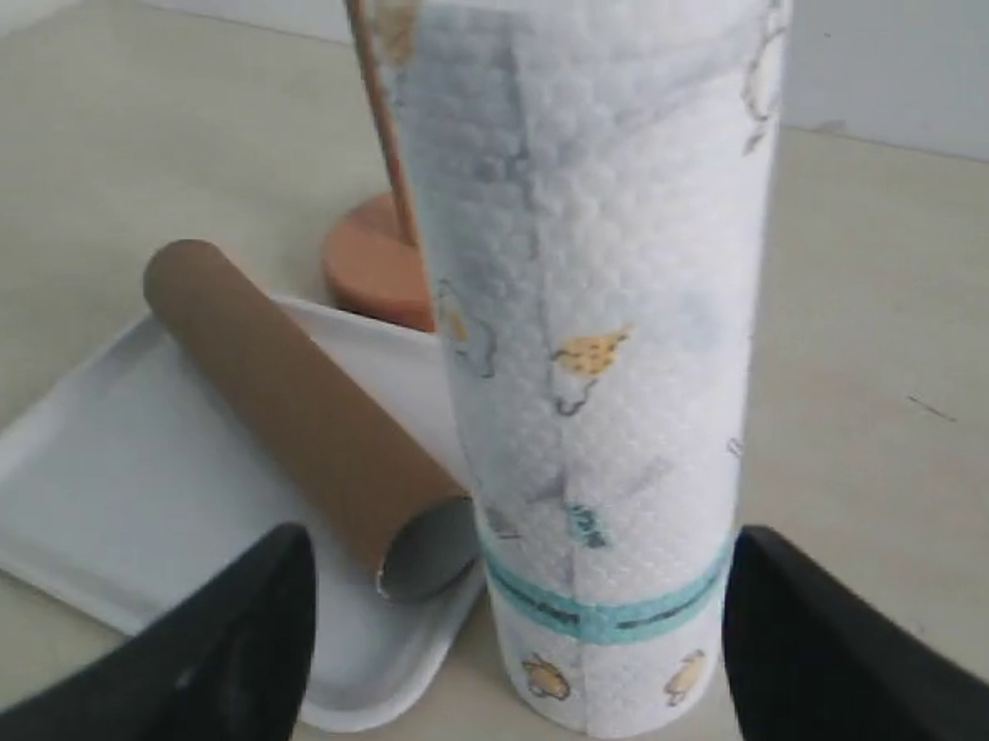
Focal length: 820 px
> In the left-right direction, how far is the tray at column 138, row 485 from the fingers in inches?
Left by 7in.
> At what distance from the camera does the tray appear in inches?
~15in.
> Distance the end effector must still advance to draw even with the paper towel roll at column 589, row 140 in inches?
~2in.
